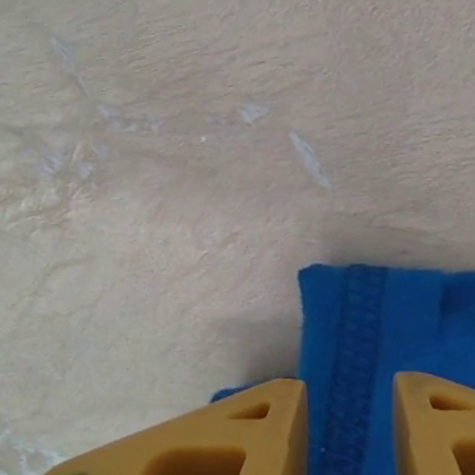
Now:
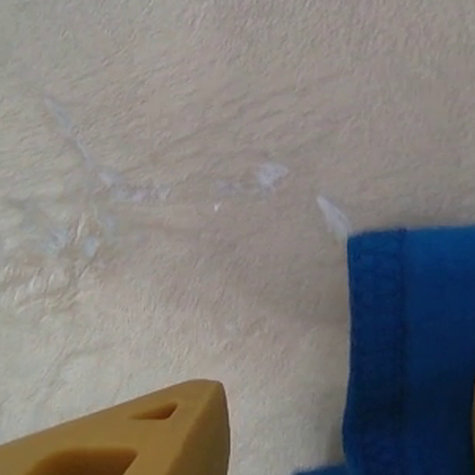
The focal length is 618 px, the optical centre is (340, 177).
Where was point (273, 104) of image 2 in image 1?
[259, 55]
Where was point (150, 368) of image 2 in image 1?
[132, 276]
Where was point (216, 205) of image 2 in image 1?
[203, 137]
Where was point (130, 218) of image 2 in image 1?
[123, 146]
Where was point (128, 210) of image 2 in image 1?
[122, 139]
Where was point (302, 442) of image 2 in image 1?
[262, 337]
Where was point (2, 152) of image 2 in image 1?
[4, 83]
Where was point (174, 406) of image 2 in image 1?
on the gripper
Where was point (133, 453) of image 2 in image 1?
on the gripper
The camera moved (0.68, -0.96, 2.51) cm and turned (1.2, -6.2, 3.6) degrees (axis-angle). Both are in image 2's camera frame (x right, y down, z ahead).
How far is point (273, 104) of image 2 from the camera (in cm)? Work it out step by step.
Same point in image 1: (259, 55)
Lens distortion: small
With the camera's turn undone = (259, 55) rotated by (-1.2, 6.2, -3.6) degrees = (319, 73)
Disparity in x = 319 − 273 = 46 px
Pixels from centre = 319 − 340 = -21 px
Depth = (focal length × move right − pixels from centre × move ahead) / disparity = (618 × 0.68 − (-21) × 2.51) / 46 = (420.24 − (-52.71)) / 46 = 472.95 / 46 = 10.3 cm
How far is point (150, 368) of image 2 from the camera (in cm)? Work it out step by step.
Same point in image 1: (132, 276)
Lens distortion: small
With the camera's turn undone = (132, 276) rotated by (-1.2, 6.2, -3.6) degrees = (210, 297)
Disparity in y = 297 − 368 = -71 px
Pixels from centre = 297 − 177 = 120 px
Depth = (focal length × move down − pixels from centre × move ahead) / disparity = (618 × (-0.96) − 120 × 2.51) / (-71) = (-593.28 − 301.2) / (-71) = -894.48 / (-71) = 12.6 cm
